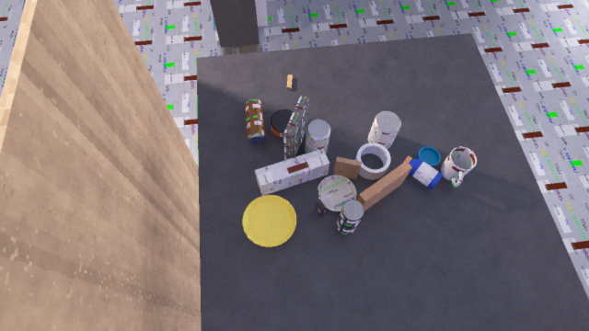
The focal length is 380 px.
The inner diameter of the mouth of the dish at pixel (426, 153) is 5.8 centimetres.
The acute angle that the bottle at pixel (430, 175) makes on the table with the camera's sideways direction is 41°.
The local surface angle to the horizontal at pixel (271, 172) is 0°.
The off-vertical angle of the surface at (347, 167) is 1°.
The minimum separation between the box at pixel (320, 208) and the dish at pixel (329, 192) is 0.9 centimetres.
